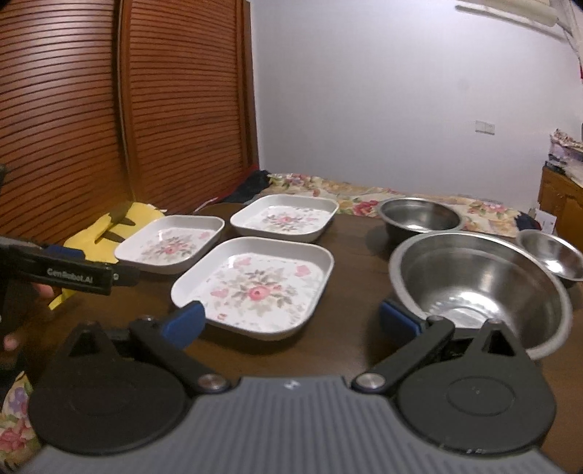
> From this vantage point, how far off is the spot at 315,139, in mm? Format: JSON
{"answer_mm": 2138}
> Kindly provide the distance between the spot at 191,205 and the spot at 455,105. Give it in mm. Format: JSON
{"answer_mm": 1903}
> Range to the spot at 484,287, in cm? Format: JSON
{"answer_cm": 22.4}
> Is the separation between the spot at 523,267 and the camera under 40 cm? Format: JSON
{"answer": true}
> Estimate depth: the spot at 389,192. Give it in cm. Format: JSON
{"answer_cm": 138.3}
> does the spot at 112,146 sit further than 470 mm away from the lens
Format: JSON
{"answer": true}
